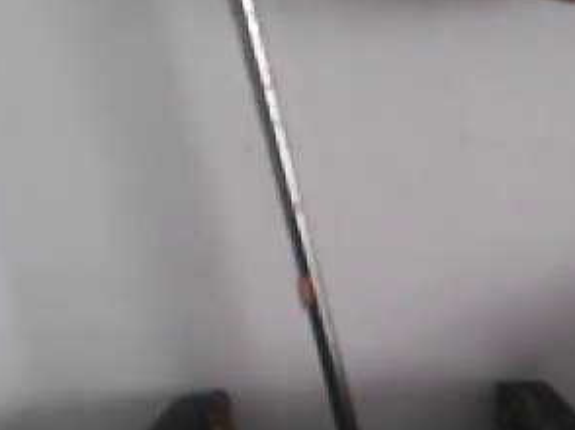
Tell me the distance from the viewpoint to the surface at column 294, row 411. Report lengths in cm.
~12.2 centimeters
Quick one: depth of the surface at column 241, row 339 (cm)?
~11.9 centimeters
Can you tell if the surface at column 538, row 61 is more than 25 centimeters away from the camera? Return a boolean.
False
